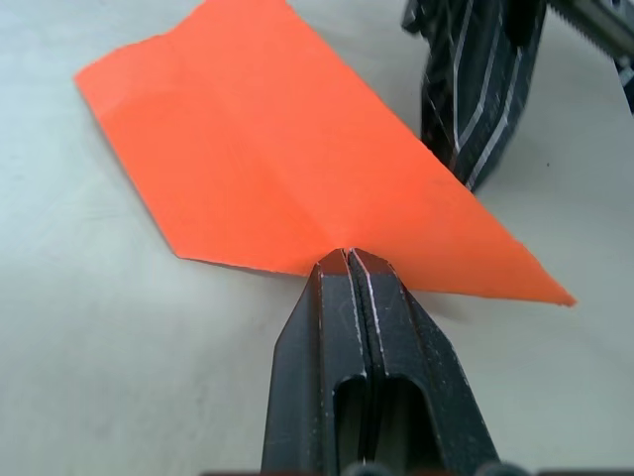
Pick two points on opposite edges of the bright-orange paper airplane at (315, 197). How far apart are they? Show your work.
Physical span: about 6.2 cm
Endpoints: (245, 266), (398, 118)
Span in pixels = sqrt((398 - 245)^2 + (266 - 118)^2) = 213 px
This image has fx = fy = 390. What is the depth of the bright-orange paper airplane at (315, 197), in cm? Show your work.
Distance = focal length * physical span / span in pixels = 390 * 6.2 / 213 = 11.4 cm
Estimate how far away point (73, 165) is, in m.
0.12
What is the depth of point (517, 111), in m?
0.11
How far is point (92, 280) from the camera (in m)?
0.10
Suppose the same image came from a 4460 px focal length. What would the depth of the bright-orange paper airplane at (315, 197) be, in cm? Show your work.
Distance = focal length * physical span / span in pixels = 4460 * 6.2 / 213 = 129.8 cm
